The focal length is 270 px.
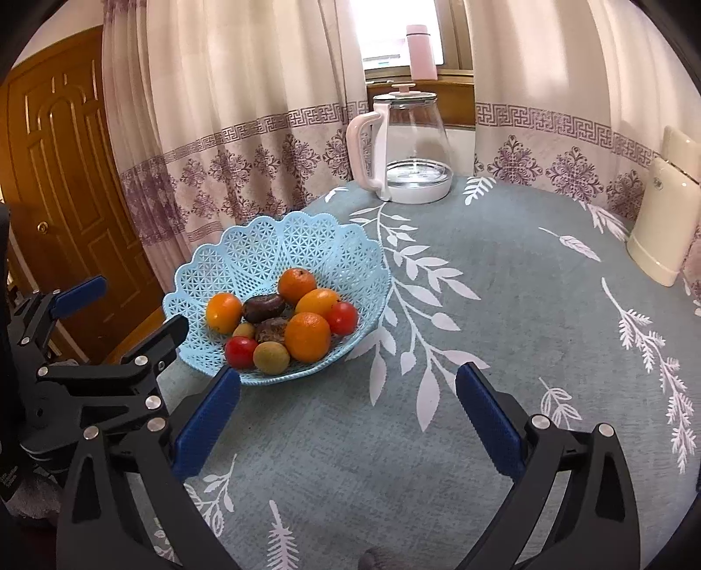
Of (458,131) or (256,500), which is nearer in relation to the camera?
(256,500)

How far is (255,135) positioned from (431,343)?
801 mm

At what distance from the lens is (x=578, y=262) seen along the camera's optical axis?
0.261 meters

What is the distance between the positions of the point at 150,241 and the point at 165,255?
12.5 cm

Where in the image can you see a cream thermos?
(666, 219)

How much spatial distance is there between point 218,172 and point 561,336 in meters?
1.092

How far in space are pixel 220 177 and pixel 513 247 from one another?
99.3 cm

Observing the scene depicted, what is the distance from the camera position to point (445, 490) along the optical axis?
0.129 metres

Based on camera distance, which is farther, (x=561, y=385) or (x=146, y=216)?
(x=146, y=216)

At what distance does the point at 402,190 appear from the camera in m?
0.430

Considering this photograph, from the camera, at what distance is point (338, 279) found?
0.292 m

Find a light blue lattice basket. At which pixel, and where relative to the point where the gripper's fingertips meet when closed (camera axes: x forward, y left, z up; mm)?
(246, 254), offset (178, 124, 78)

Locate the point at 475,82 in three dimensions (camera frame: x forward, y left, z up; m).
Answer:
(0.382, -0.259, 0.419)

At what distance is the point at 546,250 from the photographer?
0.289 metres

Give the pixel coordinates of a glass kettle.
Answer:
(405, 154)

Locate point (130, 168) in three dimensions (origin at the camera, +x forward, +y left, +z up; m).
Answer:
(0.936, 1.108, 0.615)

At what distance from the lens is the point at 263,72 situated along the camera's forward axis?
1.753 ft

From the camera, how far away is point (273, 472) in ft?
0.500

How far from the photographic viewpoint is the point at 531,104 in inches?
14.44

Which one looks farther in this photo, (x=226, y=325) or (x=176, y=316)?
(x=226, y=325)

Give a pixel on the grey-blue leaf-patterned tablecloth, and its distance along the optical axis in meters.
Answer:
[504, 307], 0.238 meters
